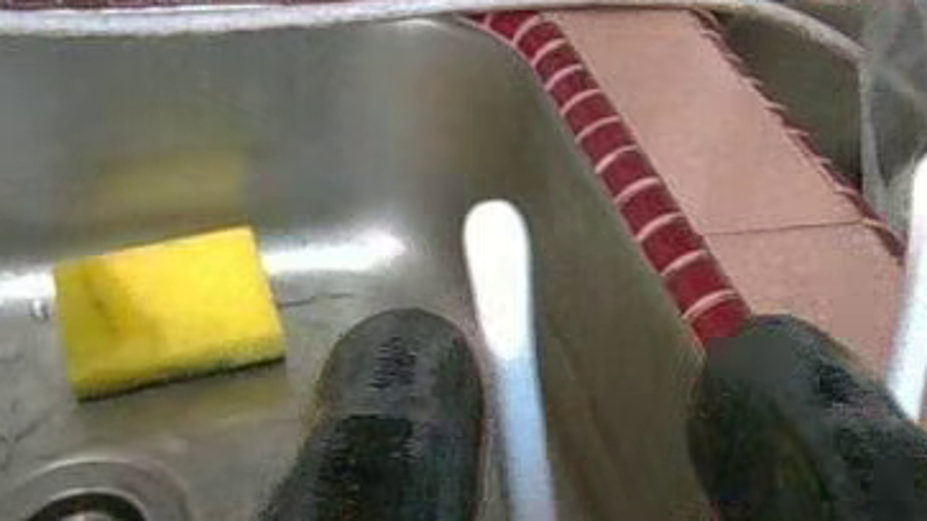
Before grasping, the arm should get the yellow sponge into the image centre. Should the camera yaw left or right?
Left.

Which side border of the image, right or left, has less space between it and the yellow sponge?
Left.

